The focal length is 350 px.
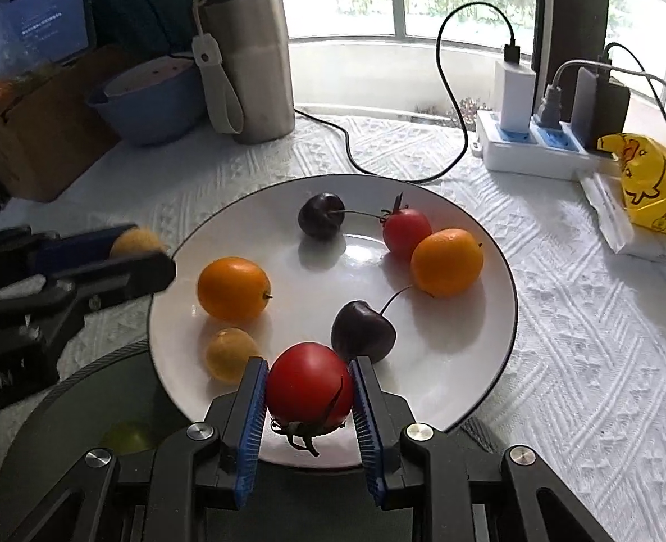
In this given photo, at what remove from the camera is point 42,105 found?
0.248m

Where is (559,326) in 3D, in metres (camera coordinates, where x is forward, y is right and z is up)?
(0.159, 0.125, -0.030)

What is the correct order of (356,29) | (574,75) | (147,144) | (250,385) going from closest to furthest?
(250,385) < (574,75) < (147,144) < (356,29)

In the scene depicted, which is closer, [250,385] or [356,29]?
[250,385]

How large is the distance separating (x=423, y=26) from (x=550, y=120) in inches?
62.91

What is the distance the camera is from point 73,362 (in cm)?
17.0

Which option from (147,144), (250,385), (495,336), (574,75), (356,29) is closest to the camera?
(250,385)

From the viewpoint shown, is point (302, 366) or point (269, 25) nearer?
point (302, 366)

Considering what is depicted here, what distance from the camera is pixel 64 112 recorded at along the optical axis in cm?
28.1

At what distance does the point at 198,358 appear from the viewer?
153 millimetres

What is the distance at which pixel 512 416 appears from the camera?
0.437 feet

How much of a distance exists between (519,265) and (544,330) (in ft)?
0.154

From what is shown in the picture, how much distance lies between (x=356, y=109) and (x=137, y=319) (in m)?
1.784

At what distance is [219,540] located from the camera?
0.348 feet

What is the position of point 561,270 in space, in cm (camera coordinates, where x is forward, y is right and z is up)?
(18.3, 14.5, 0.1)

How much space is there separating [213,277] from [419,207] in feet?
0.399

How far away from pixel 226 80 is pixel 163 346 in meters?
0.232

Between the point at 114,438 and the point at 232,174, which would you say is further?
the point at 232,174

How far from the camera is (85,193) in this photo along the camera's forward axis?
11.92 inches

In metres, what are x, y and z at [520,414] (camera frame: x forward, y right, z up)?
(0.133, 0.088, -0.065)

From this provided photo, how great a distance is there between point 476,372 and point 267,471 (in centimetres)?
9.6

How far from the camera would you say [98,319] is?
192 mm

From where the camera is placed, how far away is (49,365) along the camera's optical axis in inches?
2.71
